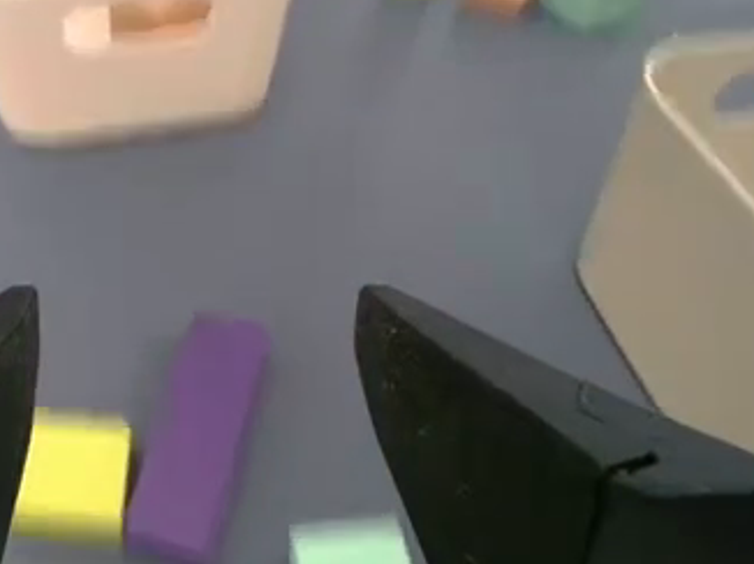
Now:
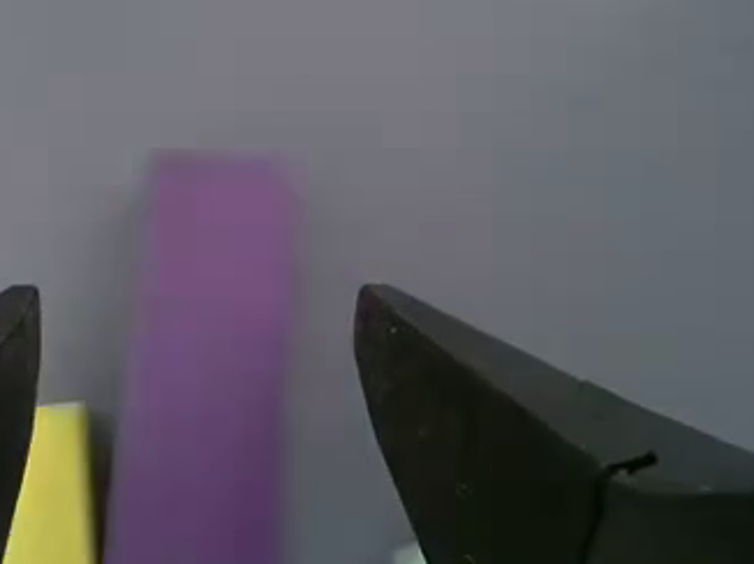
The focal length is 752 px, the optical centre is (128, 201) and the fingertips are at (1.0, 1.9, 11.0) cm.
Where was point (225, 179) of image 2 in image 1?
[229, 340]
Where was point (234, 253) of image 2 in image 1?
[226, 379]
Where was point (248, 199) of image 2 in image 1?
[240, 353]
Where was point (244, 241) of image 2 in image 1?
[232, 374]
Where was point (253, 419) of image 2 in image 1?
[225, 475]
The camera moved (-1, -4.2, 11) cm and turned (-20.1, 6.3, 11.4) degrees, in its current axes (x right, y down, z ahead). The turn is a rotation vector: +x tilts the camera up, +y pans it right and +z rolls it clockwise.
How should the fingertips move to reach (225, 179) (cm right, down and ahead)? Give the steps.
Match in image 1: (229, 340)
Lens distortion: small
With the camera's turn undone = (229, 340) rotated by (20.1, -6.3, -11.4) degrees = (144, 60)
Shift in y = 60 - 179 = -119 px
Pixels from centre = 60 - 201 = -141 px
Depth = (focal length * move down - pixels from centre * move ahead) / shift = (752 * (-4.2) - (-141) * 11) / (-119) = (-3158.4 - (-1551)) / (-119) = -1607.4 / (-119) = 13.5 cm
Right of the camera = (x - centre x) * depth / focal length = (225 - 128) * 13.5 / 752 = 1.7 cm
Down from the camera = (y - centre y) * depth / focal length = (179 - 201) * 13.5 / 752 = -0.4 cm
From the fingertips = (right, down, depth) - fingertips = (1.7, -0.4, 13.5) - (1.0, 1.9, 11.0) = (0.7, -2.3, 2.5) cm
Would closing now pinch that exact spot? no
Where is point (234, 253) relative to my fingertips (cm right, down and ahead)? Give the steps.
Match in image 1: (226, 379)
Lens distortion: small
With the camera's turn undone = (226, 379) rotated by (20.1, -6.3, -11.4) degrees = (148, 99)
Shift in y = 99 - 253 = -154 px
Pixels from centre = 99 - 201 = -102 px
Depth = (focal length * move down - pixels from centre * move ahead) / shift = (752 * (-4.2) - (-102) * 11) / (-154) = (-3158.4 - (-1122)) / (-154) = -2036.4 / (-154) = 13.2 cm
Right of the camera = (x - centre x) * depth / focal length = (234 - 128) * 13.2 / 752 = 1.9 cm
Down from the camera = (y - centre y) * depth / focal length = (253 - 201) * 13.2 / 752 = 0.9 cm
From the fingertips = (right, down, depth) - fingertips = (1.9, 0.9, 13.2) - (1.0, 1.9, 11.0) = (0.9, -1.0, 2.2) cm
Would closing now pinch that exact spot? no
